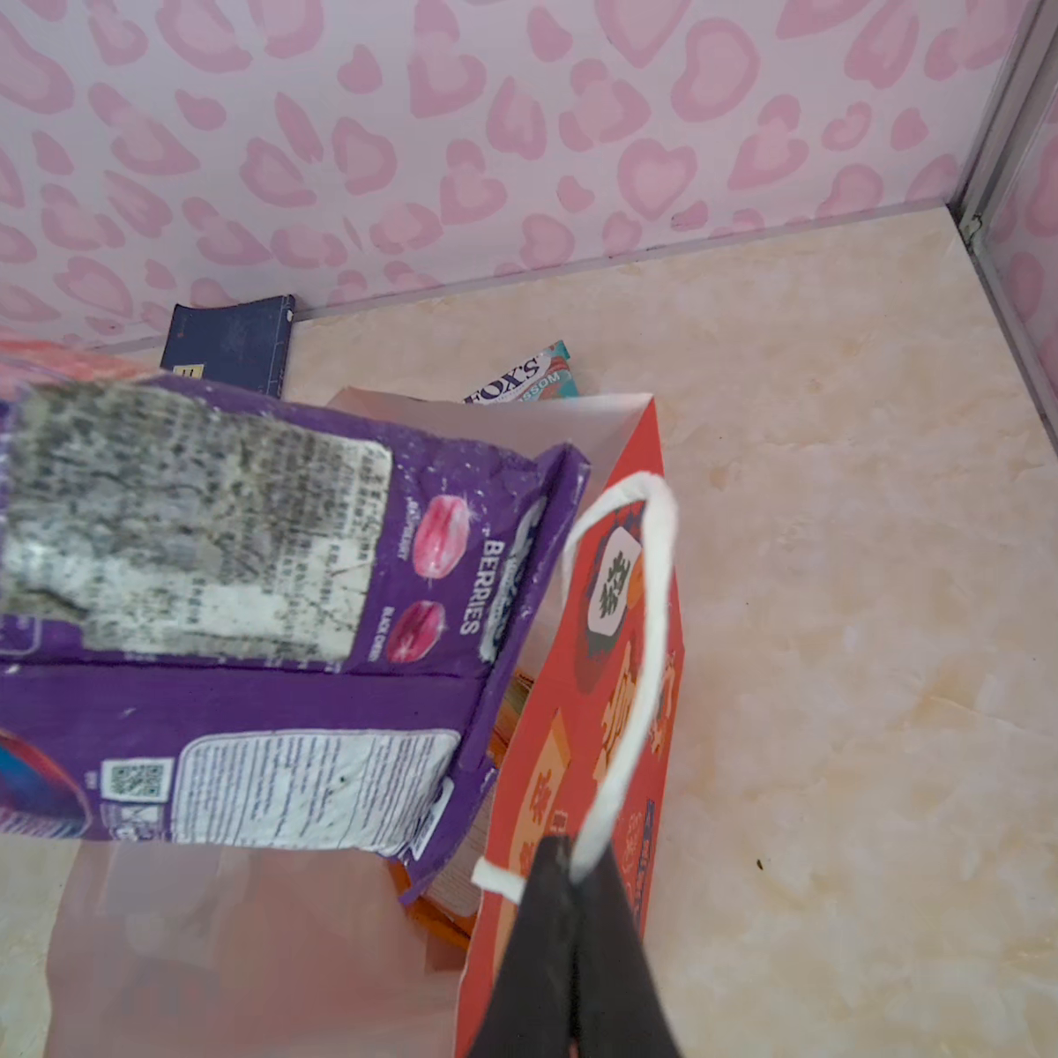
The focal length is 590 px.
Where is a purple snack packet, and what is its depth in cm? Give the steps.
Position in the image: (194, 633)
Edges: (97, 838), (208, 383)
Span in pixels = sqrt((208 - 97)^2 + (838 - 383)^2) = 468 px
Physical span: about 9.3 cm
Depth = focal length * physical span / span in pixels = 590 * 9.3 / 468 = 11.7 cm
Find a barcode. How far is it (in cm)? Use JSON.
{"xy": [135, 780], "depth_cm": 12.2}
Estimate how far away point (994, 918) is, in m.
0.329
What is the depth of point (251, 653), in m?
0.121
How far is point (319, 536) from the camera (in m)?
0.116
